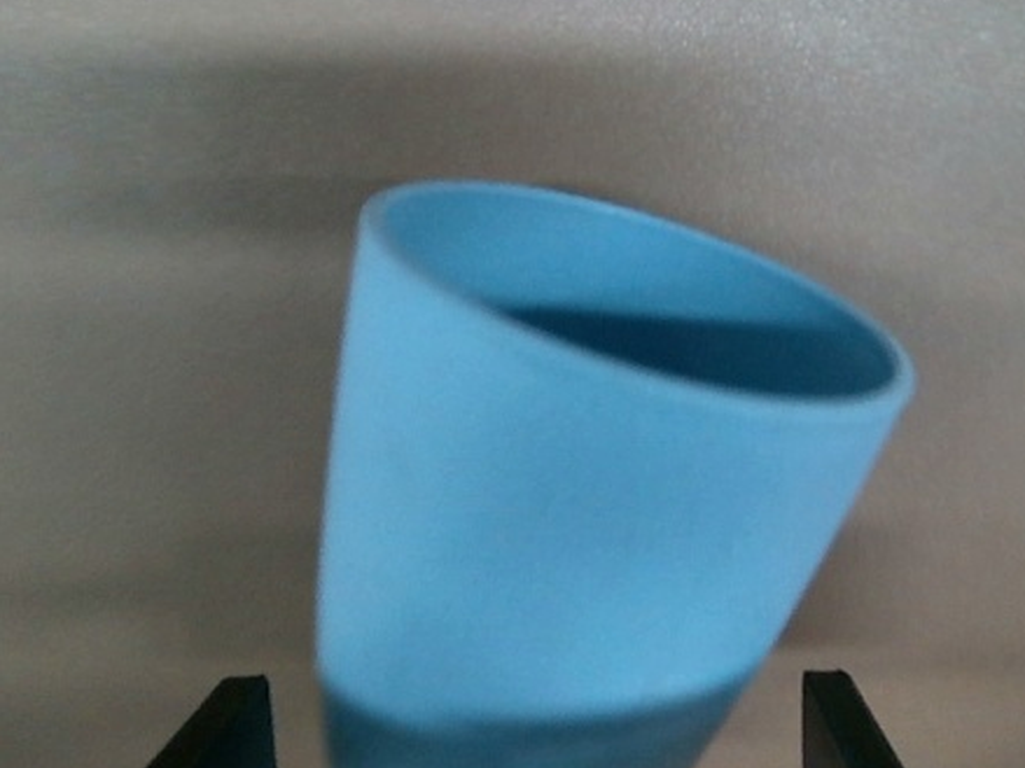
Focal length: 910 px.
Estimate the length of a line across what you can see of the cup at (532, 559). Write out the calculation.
Real size ≈ 6.6 cm
Edges: (323, 531), (802, 596)
Size in the image = √((802 − 323)² + (596 − 531)²) = 483 px
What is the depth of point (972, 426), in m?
0.168
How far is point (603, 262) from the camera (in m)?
0.152
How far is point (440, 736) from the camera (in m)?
0.115
